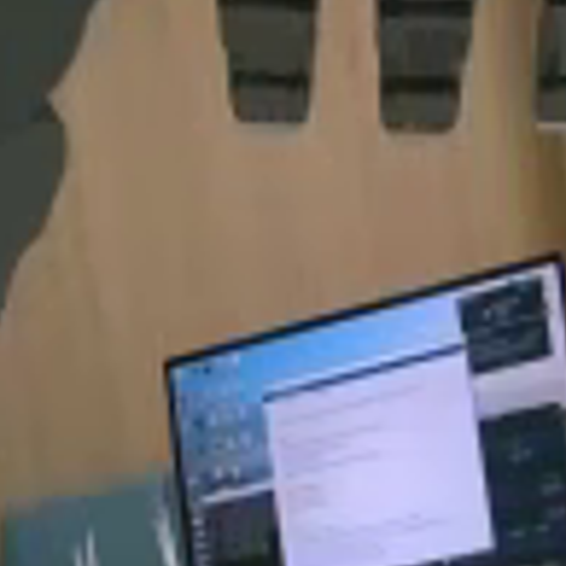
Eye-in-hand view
- distance from camera to the point at (x=382, y=493)?
- 3.3 feet.
- Estimate depth: the point at (x=78, y=388).
- 8.8 feet.
- Can you tell how far the point at (x=434, y=177) is from the camera?
- 8.5 feet.
- Need the closer of the point at (x=177, y=288) and the point at (x=376, y=458) to the camera.
- The point at (x=376, y=458).
